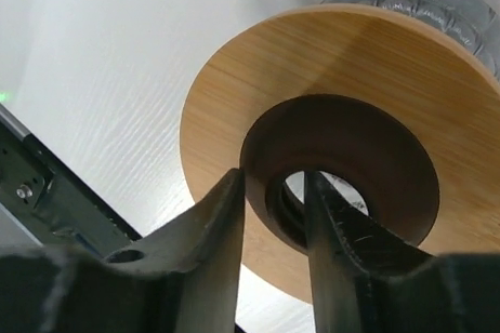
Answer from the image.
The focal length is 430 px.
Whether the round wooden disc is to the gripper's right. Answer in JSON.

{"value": true}

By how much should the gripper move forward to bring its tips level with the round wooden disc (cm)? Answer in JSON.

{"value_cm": 1}

